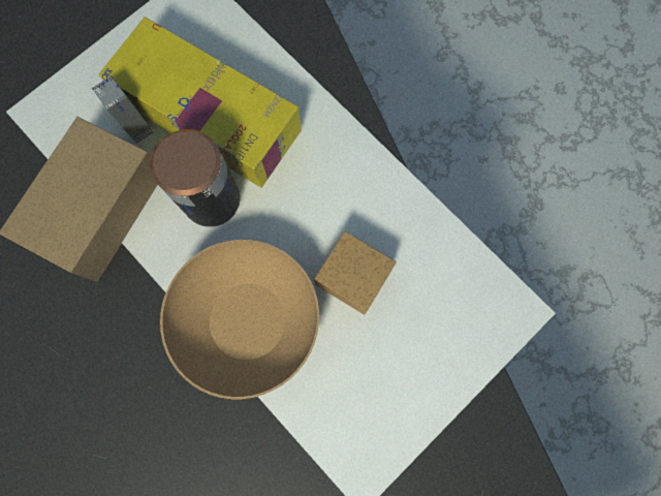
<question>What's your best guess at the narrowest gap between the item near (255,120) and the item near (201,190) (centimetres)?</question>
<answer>0.9 centimetres</answer>
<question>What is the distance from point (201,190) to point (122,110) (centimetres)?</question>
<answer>15.0 centimetres</answer>
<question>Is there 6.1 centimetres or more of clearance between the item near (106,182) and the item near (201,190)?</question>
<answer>No</answer>
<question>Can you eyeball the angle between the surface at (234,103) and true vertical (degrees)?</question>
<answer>90 degrees</answer>
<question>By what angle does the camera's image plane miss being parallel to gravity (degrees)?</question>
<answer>78 degrees</answer>
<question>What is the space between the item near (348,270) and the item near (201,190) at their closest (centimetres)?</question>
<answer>12.0 centimetres</answer>
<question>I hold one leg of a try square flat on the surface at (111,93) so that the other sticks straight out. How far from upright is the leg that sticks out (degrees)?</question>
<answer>0 degrees</answer>
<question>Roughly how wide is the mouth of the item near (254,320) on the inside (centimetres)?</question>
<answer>15.4 centimetres</answer>
